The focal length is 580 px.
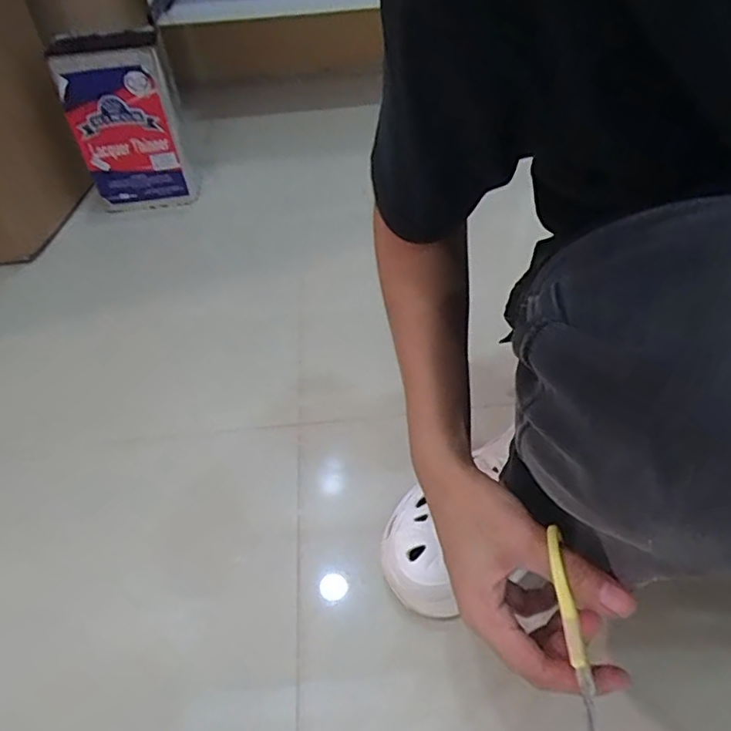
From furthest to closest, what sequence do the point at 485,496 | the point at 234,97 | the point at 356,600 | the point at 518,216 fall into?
the point at 234,97 > the point at 356,600 > the point at 518,216 > the point at 485,496

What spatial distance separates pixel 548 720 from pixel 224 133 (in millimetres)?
1105

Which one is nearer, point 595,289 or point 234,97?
point 595,289

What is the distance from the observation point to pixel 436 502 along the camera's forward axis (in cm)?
35.6

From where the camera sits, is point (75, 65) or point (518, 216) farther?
point (75, 65)

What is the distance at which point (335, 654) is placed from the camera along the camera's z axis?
46.5 centimetres

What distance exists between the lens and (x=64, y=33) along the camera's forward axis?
2.702ft

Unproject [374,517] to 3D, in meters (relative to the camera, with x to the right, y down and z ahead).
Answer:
(0.008, 0.144, 0.546)

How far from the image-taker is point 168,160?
919 mm

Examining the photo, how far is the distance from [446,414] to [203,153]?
35.60 inches

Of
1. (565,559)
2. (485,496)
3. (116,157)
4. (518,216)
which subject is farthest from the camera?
(116,157)

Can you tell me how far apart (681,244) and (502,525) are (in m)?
0.183

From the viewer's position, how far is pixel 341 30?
141.0 centimetres

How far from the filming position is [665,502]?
158mm

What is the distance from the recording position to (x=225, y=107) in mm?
1175

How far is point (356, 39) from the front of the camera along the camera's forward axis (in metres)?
1.425

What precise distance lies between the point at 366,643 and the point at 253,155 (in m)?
1.018

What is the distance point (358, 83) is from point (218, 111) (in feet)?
1.403

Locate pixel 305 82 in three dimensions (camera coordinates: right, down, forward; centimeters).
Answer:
(-13.9, -65.9, 134.8)

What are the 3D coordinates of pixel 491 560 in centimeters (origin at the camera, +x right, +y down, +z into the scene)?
(6.7, 10.4, 30.8)

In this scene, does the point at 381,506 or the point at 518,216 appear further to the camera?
the point at 381,506

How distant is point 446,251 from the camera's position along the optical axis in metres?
0.403

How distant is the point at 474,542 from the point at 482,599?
0.029 m
